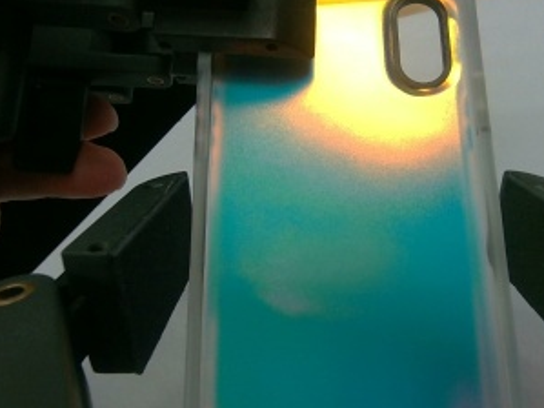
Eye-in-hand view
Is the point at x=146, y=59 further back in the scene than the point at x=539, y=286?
yes
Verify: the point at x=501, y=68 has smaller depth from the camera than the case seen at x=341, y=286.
no
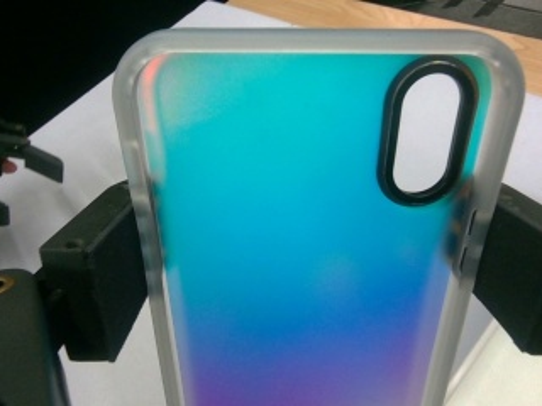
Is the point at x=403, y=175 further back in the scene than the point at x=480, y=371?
yes
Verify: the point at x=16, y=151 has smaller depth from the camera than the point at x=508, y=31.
yes
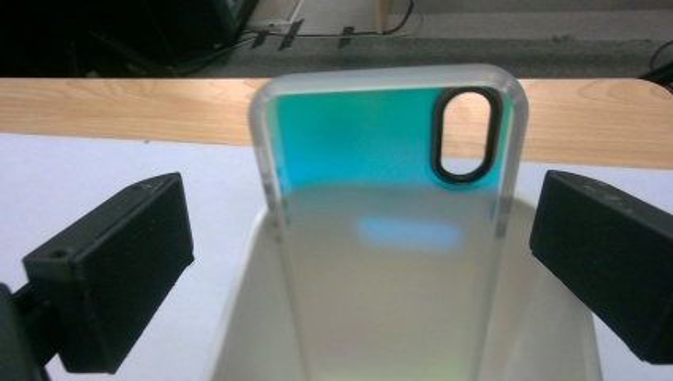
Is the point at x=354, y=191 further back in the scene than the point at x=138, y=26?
no
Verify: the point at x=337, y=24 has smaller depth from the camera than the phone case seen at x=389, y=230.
no
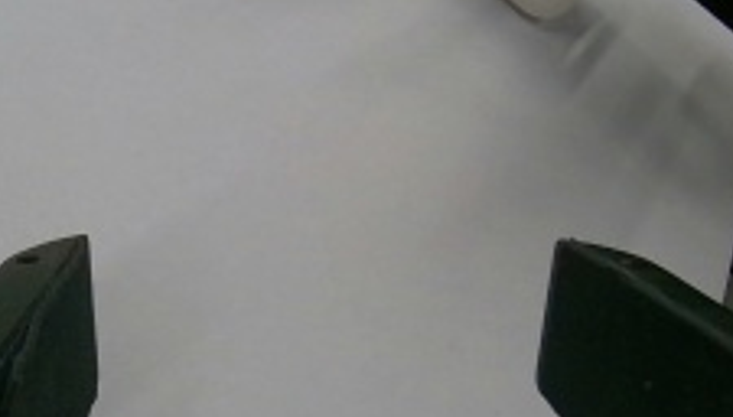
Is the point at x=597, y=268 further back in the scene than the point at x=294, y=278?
no
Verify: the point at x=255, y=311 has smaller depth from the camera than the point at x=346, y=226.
yes
